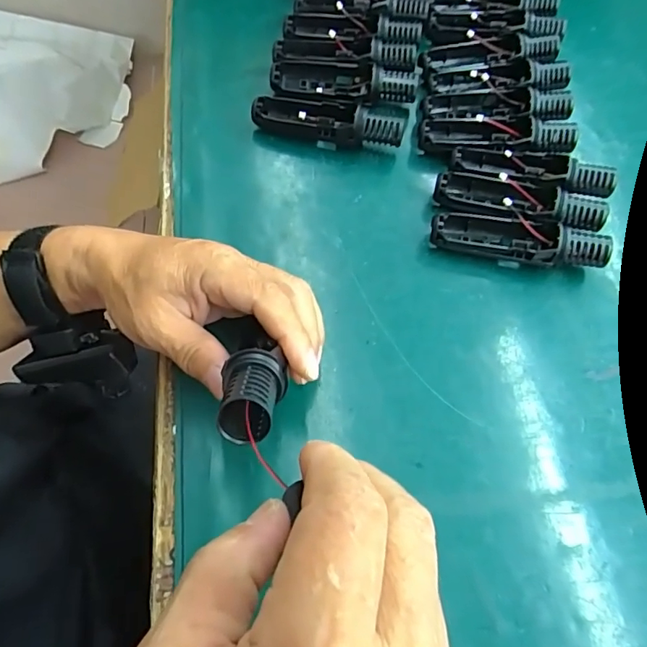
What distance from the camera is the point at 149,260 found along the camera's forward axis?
0.269 metres

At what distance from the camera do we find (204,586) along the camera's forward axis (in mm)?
142

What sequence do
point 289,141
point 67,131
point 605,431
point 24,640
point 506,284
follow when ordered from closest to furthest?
1. point 24,640
2. point 605,431
3. point 506,284
4. point 289,141
5. point 67,131

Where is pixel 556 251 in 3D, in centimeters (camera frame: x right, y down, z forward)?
(16.1, -5.0, 34.1)

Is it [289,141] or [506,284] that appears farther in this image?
[289,141]

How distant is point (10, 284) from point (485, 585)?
32.5cm

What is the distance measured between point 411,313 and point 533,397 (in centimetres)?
9.6

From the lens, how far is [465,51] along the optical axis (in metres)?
0.437

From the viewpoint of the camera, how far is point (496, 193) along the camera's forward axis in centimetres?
37.6

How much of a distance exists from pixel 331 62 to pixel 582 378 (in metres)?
0.323

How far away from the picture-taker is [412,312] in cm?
34.5

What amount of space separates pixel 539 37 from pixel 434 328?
296 mm

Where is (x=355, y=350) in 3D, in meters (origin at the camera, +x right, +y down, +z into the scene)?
(0.022, 0.018, 0.332)

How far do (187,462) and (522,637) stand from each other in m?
0.210

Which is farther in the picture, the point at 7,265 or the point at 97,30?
the point at 97,30

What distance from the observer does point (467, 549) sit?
280 millimetres

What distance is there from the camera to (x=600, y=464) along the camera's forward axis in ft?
0.998

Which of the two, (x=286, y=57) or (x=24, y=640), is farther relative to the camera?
(x=286, y=57)

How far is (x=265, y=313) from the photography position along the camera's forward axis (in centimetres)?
24.8

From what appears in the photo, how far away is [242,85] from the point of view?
43.5cm

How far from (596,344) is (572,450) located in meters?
0.078

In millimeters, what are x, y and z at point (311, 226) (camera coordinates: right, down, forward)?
(-9, -73, 373)

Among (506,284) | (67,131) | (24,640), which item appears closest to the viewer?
(24,640)
